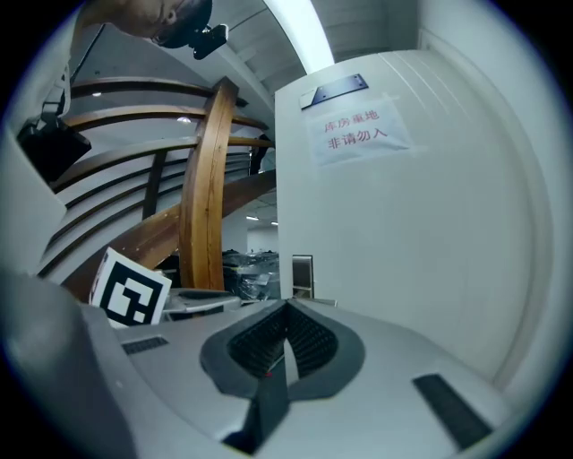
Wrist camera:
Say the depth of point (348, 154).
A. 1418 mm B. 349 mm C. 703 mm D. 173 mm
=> B.
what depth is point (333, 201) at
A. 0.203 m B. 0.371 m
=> B.
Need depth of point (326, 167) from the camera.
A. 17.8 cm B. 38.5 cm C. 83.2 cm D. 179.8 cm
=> B.
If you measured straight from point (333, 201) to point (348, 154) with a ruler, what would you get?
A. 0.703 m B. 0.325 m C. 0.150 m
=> C.
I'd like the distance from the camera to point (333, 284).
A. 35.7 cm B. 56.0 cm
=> A.
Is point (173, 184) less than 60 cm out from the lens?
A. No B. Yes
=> A.
